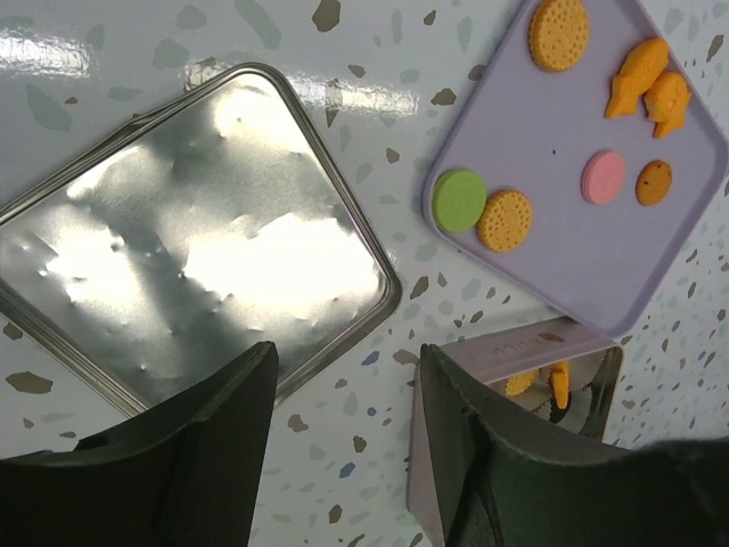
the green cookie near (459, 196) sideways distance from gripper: 7.0 cm to the right
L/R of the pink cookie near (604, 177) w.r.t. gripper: right
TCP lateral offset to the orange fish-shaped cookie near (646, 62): 21.9 cm to the right
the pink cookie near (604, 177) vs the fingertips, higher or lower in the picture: higher
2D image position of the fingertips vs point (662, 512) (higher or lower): higher
